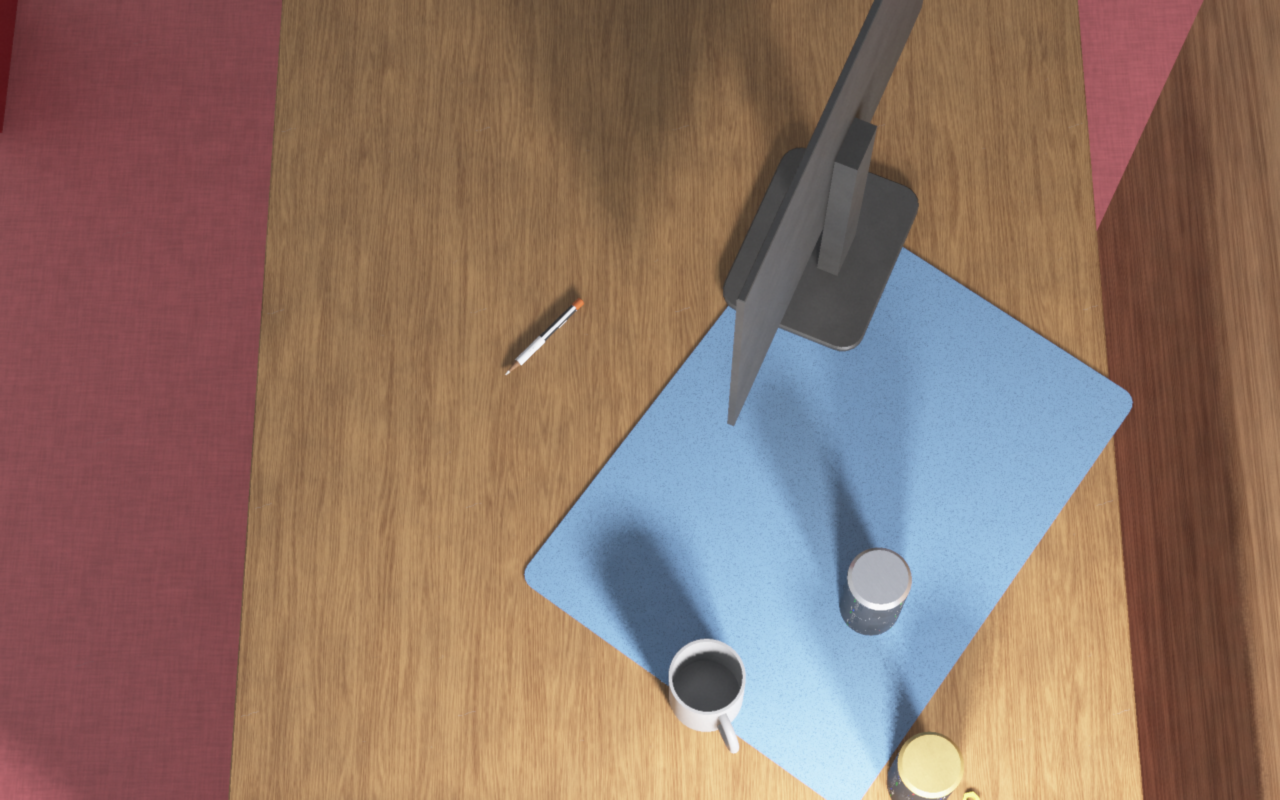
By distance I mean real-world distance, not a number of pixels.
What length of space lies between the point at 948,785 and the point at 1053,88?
869mm

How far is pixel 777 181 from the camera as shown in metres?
2.41

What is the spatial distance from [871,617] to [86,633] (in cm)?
149.2

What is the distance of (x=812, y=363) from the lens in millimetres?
2341

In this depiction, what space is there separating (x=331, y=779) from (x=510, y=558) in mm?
303

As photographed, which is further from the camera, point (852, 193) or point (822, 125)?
point (852, 193)

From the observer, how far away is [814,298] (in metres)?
2.36

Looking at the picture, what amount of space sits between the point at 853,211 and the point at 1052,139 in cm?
33.2

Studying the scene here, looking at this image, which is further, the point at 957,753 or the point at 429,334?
the point at 429,334

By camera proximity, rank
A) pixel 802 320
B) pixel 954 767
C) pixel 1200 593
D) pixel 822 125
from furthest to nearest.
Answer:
pixel 1200 593 > pixel 802 320 > pixel 954 767 > pixel 822 125

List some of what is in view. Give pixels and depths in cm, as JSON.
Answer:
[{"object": "can", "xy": [875, 591], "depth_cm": 212.5}]

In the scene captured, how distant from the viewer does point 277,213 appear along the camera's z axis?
7.927 ft

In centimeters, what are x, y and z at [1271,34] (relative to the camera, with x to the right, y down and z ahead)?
(70.5, -40.8, 232.1)

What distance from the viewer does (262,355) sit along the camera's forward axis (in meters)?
2.36

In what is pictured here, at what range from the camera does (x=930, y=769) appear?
2.06m

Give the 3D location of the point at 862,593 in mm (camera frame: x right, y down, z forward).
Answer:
(227, 198, 2124)

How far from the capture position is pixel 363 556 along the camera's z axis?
7.460ft

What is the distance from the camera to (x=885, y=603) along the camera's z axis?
6.957 feet
